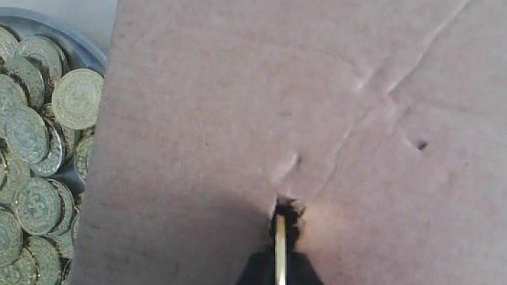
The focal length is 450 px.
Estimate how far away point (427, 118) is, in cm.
11.5
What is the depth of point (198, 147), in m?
0.13
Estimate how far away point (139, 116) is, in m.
0.14
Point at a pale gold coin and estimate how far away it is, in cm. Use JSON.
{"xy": [78, 92], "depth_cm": 25.3}
